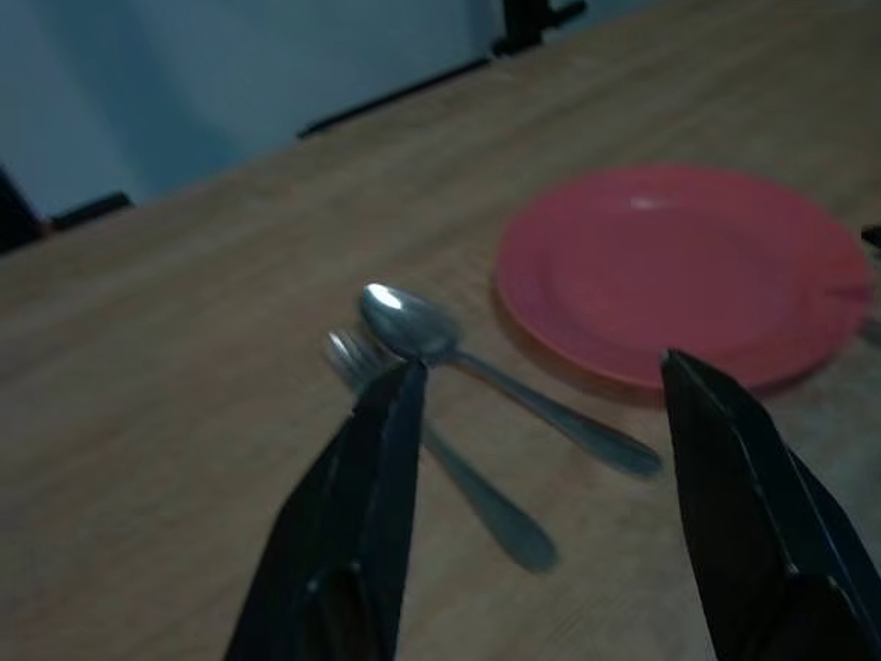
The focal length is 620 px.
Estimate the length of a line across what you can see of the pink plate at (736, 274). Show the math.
Physical size: about 20.8 cm
Opposite edges: (498, 281), (868, 271)
Size in pixels = sqrt((868 - 498)^2 + (281 - 271)^2) = 370 px
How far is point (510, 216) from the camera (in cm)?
44.4
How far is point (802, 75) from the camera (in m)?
0.575
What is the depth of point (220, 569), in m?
0.262
